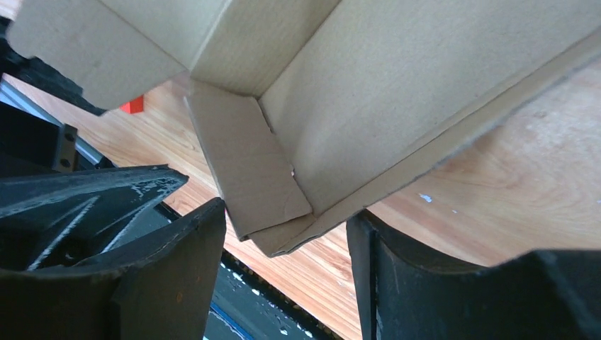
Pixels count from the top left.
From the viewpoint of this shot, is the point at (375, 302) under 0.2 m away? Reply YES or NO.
YES
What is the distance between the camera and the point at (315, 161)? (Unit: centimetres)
about 18.5 cm
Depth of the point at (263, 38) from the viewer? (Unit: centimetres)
about 17.0 cm
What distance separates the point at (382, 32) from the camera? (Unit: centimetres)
about 15.1 cm
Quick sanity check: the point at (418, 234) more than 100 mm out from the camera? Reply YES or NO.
YES
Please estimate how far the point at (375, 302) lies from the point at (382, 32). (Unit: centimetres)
about 12.5 cm
